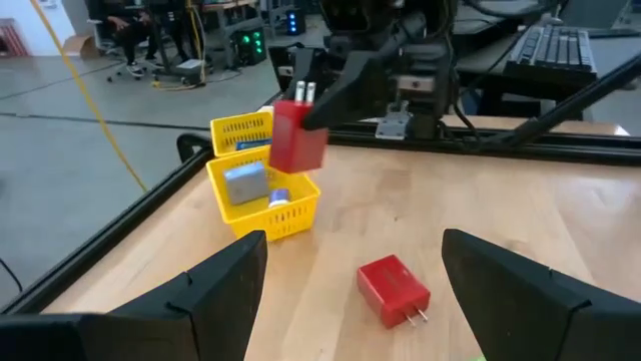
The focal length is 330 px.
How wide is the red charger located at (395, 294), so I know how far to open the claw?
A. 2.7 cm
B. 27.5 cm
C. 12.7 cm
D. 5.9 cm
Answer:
D.
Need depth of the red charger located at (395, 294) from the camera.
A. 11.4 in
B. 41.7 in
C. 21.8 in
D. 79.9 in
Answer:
A.
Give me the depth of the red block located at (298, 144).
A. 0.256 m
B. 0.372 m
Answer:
A.
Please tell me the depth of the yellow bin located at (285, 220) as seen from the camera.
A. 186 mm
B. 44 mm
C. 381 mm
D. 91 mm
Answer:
C.
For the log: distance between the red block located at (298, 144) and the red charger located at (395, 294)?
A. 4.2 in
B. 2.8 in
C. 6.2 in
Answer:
C.
